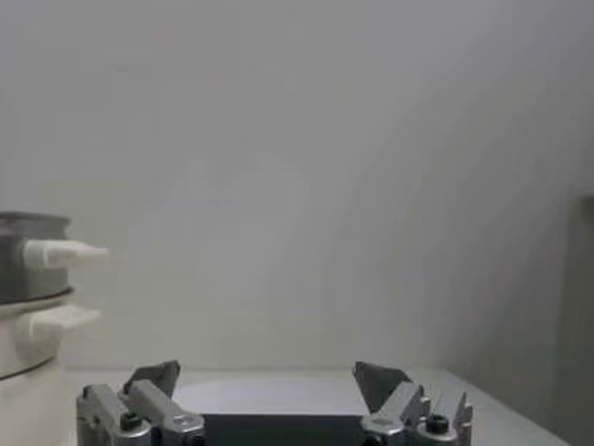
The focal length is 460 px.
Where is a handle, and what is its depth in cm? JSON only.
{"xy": [45, 253], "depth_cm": 37.5}
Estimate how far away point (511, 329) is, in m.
0.736
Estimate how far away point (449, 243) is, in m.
0.726
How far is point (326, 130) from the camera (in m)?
0.713
